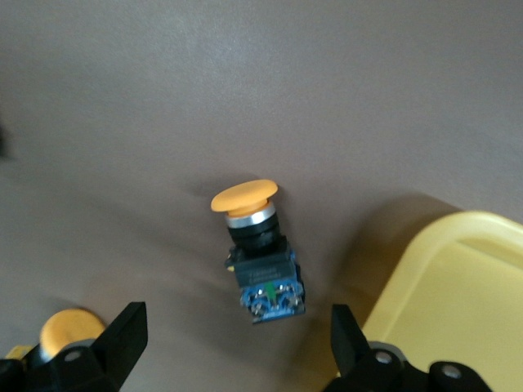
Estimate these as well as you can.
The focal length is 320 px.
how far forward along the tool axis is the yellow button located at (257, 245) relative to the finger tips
12 millimeters
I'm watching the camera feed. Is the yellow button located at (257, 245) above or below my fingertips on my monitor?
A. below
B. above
B
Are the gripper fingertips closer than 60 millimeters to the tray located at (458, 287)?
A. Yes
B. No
B
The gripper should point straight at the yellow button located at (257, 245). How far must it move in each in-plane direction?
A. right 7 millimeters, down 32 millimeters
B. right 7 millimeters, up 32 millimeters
B
